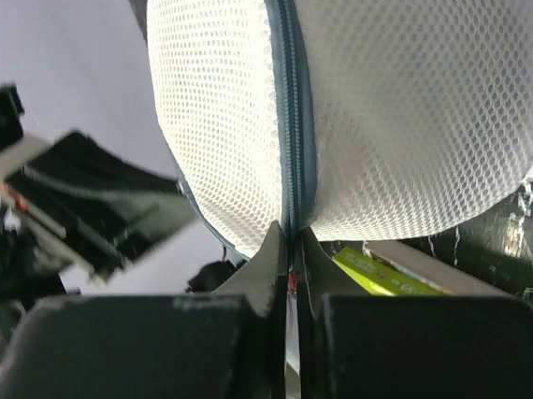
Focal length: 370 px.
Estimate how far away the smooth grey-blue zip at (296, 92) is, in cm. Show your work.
Physical size ~ 1.0 cm
Edge pixels: (276, 95), (311, 91)
Size in pixels = sqrt((311 - 276)**2 + (95 - 91)**2) = 35 px
Depth = focal length * physical size / size in pixels = 370 * 1.0 / 35 = 10.6 cm
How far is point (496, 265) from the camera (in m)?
0.270
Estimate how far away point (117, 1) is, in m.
0.617
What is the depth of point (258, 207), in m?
0.136
